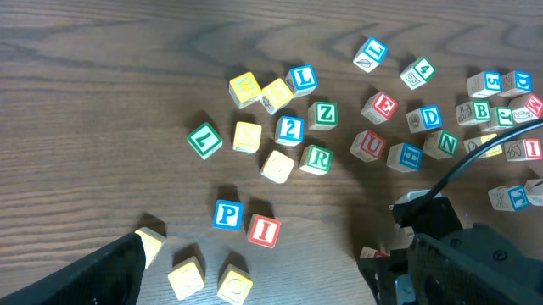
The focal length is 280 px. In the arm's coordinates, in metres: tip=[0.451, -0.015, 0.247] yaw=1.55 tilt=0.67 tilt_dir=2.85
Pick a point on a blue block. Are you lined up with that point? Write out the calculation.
Blue block: pixel (229, 208)
Going straight down, the gripper lands at: (231, 219)
Error right in the image ~ -0.002 m
Error up in the image ~ 0.012 m
Image right, in the arm's axes = (cos(yaw), sin(yaw)) = (cos(1.55), sin(1.55)) = (0.021, 1.000)
Image up, in the arm's axes = (-sin(yaw), cos(yaw)) = (-1.000, 0.021)
Move = error right * image right + error up * image up = -0.002 * (0.021, 1.000) + 0.012 * (-1.000, 0.021) = (-0.012, -0.002) m
Target = tip + move = (0.451, -0.015) + (-0.012, -0.002) = (0.439, -0.017) m
Distance to move = sqrt((-0.012)**2 + (-0.002)**2) = 0.012 m
Lined up (within 0.02 m)? 0.012 < 0.02, so yes
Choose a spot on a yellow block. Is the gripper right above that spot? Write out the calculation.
Yellow block: pixel (185, 278)
Going straight down, the gripper lands at: (231, 219)
Error right in the image ~ -0.046 m
Error up in the image ~ -0.061 m
Image right, in the arm's axes = (cos(yaw), sin(yaw)) = (cos(1.55), sin(1.55)) = (0.021, 1.000)
Image up, in the arm's axes = (-sin(yaw), cos(yaw)) = (-1.000, 0.021)
Move = error right * image right + error up * image up = -0.046 * (0.021, 1.000) + (-0.061) * (-1.000, 0.021) = (0.060, -0.047) m
Target = tip + move = (0.451, -0.015) + (0.060, -0.047) = (0.511, -0.062) m
Distance to move = sqrt(0.060**2 + (-0.047)**2) = 0.076 m
Lined up (within 0.02 m)? 0.076 >= 0.02, so no
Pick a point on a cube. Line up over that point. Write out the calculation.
Cube: pixel (379, 107)
Going straight down, the gripper lands at: (231, 219)
Error right in the image ~ 0.191 m
Error up in the image ~ 0.146 m
Image right, in the arm's axes = (cos(yaw), sin(yaw)) = (cos(1.55), sin(1.55)) = (0.021, 1.000)
Image up, in the arm's axes = (-sin(yaw), cos(yaw)) = (-1.000, 0.021)
Move = error right * image right + error up * image up = 0.191 * (0.021, 1.000) + 0.146 * (-1.000, 0.021) = (-0.142, 0.194) m
Target = tip + move = (0.451, -0.015) + (-0.142, 0.194) = (0.309, 0.179) m
Distance to move = sqrt((-0.142)**2 + 0.194**2) = 0.240 m
Lined up to begin with (within 0.02 m)? 0.240 >= 0.02, so no
